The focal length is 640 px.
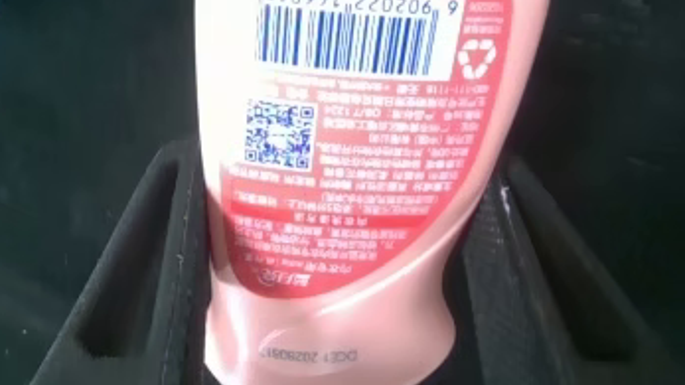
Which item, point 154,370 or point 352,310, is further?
point 352,310

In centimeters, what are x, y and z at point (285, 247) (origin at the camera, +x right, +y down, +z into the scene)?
(-1.0, 0.9, 10.8)

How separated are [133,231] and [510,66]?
0.209 ft

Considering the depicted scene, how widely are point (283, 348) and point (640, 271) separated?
0.322 feet

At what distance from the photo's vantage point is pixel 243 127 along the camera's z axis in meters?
0.100

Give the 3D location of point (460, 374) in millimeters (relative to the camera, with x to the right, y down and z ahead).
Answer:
(34, 53, 192)

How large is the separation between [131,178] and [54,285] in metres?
0.053

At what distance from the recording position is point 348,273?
11.0cm

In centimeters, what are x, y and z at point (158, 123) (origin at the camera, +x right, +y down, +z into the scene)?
(-5.2, -2.0, 17.7)

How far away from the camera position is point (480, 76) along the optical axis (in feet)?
0.317

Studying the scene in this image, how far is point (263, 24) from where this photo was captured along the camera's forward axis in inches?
3.68

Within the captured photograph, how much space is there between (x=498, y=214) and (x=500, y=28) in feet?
0.104

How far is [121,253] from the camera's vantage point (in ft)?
0.318

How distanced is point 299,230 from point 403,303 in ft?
0.083

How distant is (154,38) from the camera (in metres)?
0.168

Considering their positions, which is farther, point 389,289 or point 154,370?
point 389,289

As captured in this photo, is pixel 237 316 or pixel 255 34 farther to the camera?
pixel 237 316

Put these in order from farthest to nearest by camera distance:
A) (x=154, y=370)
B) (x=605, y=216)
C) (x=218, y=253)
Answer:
1. (x=605, y=216)
2. (x=218, y=253)
3. (x=154, y=370)

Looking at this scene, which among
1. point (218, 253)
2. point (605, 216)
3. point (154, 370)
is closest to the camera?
point (154, 370)

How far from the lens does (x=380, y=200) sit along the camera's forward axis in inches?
4.06

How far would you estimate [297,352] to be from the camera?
12.1 centimetres

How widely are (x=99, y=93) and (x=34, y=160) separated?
0.034 meters

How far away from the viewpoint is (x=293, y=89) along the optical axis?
0.314ft
